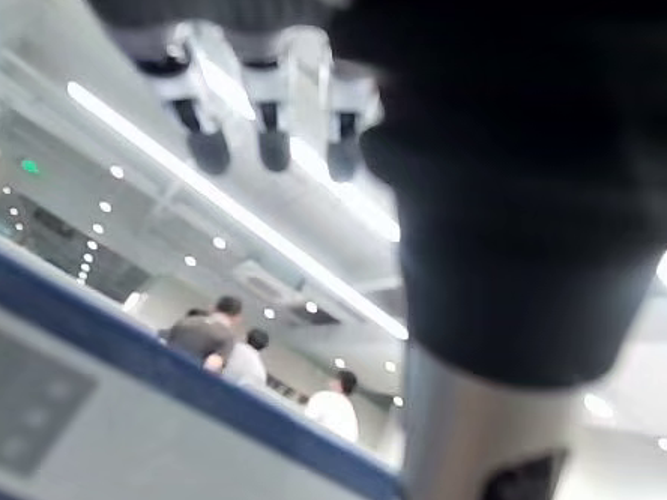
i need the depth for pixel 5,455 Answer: Somewhere near 3 inches.
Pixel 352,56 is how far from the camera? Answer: 2 inches.
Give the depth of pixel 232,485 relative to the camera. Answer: Looks like 4 inches.
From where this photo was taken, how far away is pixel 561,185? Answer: Roughly 2 inches from the viewpoint.
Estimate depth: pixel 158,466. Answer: Looks like 3 inches.
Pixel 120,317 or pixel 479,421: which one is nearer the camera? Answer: Pixel 479,421 sits closer.
